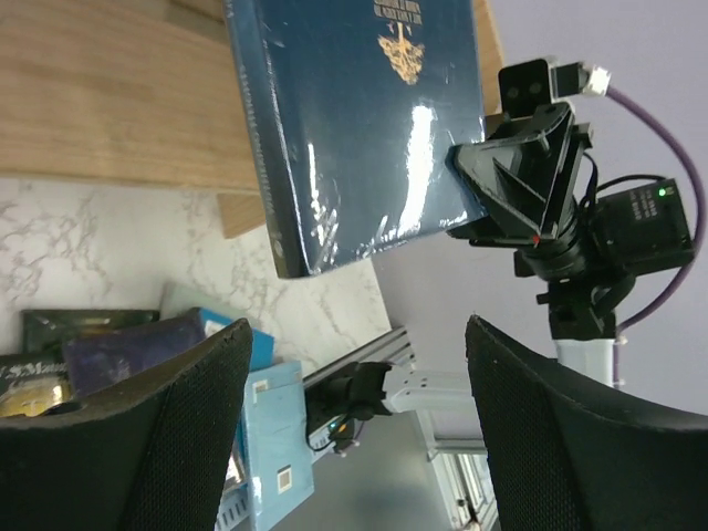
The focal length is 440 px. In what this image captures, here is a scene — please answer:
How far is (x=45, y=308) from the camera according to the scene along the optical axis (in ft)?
1.61

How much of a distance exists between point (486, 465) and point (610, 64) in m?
0.99

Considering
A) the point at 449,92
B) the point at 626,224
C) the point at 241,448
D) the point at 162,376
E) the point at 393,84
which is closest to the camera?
the point at 162,376

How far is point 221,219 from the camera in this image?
0.70 m

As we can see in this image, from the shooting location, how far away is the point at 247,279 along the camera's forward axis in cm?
72.2

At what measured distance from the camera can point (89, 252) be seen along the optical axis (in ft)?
1.77

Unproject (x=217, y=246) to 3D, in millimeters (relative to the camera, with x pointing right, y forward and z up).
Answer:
(-228, 690, 34)

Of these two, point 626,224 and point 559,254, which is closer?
point 626,224

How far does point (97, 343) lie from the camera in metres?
0.47

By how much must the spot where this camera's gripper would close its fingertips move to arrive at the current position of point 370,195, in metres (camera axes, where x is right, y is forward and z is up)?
(0.006, 0.050, 0.052)

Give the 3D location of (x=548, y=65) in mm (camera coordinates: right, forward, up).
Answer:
(139, 319, 150)

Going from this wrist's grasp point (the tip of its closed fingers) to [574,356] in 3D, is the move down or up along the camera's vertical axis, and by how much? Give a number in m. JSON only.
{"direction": "down", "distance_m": 0.067}

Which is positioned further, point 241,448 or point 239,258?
point 239,258

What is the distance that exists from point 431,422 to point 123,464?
3.374 feet

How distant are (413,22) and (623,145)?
655 mm

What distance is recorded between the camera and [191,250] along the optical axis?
654 mm

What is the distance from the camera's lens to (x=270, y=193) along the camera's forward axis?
17.3cm

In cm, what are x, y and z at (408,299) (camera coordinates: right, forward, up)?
(11.3, 101.8, -7.5)

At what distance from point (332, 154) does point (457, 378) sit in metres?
0.53

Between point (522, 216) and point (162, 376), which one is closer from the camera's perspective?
point (162, 376)

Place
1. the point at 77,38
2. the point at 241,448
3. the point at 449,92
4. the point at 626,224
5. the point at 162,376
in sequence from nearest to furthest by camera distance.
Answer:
the point at 162,376
the point at 449,92
the point at 626,224
the point at 77,38
the point at 241,448

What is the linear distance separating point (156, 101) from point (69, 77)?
7.4cm

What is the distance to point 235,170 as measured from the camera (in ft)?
1.55

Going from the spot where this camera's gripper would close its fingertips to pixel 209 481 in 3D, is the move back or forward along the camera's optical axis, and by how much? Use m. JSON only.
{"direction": "back", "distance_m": 0.044}

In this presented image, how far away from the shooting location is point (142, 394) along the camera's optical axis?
8.2cm

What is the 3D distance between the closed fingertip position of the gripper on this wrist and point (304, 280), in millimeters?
683

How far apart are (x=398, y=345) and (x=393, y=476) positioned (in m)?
0.28
